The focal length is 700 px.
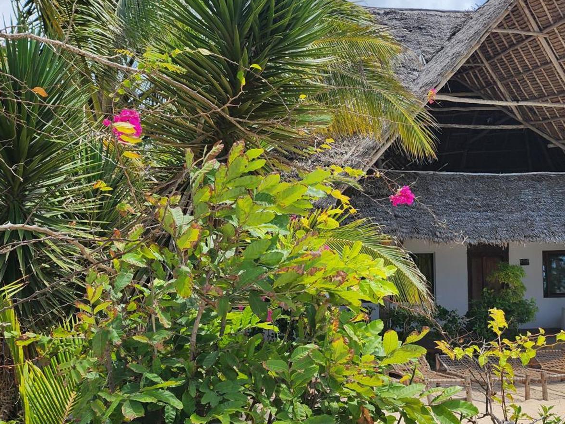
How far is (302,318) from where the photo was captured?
2.01 m

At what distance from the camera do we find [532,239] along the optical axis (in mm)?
10629

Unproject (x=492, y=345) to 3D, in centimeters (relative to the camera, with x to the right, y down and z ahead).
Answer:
(74, 47, 236)

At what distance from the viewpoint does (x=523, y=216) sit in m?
11.0

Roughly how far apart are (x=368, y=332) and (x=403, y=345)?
110 millimetres

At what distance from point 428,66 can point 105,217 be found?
707cm

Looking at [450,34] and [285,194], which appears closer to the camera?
[285,194]

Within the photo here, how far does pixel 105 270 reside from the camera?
6.50ft

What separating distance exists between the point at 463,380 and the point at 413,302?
7.17 feet

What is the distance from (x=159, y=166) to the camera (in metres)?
4.61

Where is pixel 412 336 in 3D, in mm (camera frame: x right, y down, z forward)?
(374, 357, 1959)

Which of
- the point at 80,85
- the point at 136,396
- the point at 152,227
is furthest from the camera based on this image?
the point at 80,85

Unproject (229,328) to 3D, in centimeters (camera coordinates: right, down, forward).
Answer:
(-16, 34, 206)

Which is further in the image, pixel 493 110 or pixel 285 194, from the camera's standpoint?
pixel 493 110

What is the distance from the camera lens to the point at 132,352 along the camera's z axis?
6.38ft

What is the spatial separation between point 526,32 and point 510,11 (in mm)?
385

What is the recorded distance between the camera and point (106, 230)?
395 centimetres

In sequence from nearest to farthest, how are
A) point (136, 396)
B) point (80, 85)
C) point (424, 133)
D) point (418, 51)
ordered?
1. point (136, 396)
2. point (80, 85)
3. point (424, 133)
4. point (418, 51)

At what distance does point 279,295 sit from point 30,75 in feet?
9.33

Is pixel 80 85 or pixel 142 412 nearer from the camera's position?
pixel 142 412

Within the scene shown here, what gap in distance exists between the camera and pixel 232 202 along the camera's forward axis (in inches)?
73.1

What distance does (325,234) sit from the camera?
2.19 metres

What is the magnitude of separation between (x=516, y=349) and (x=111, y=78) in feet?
13.0
